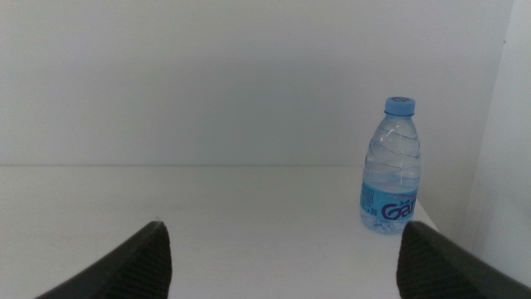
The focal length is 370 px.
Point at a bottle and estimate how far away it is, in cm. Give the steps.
Location: (392, 169)
Endpoints: (383, 233), (401, 97)
Size in pixels = √((401 − 383)² + (233 − 97)²) = 137 px
Real size ≈ 16.5 cm
Depth = focal length × real size ÷ size in pixels = 370 × 16.5 ÷ 137 = 44.6 cm
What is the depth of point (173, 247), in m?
0.436
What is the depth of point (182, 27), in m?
0.574
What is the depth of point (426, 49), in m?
0.579
